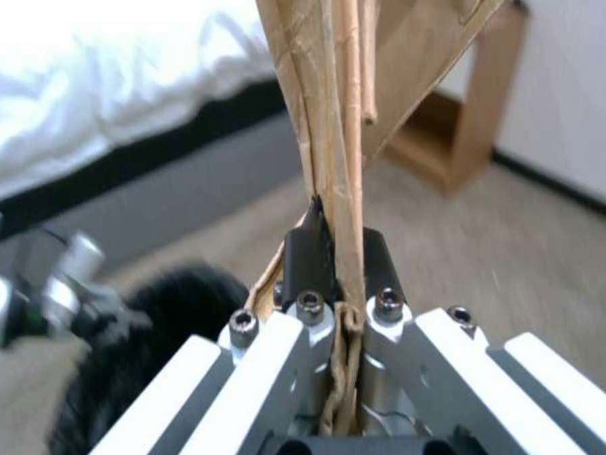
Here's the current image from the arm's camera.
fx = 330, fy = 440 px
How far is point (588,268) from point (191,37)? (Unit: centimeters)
120.1

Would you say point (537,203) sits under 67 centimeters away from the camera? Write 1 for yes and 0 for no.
0

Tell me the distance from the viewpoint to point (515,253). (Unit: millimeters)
1004

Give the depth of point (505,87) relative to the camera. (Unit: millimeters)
1157

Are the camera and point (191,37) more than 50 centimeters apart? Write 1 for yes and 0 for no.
1

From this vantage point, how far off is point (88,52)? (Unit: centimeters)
68.8

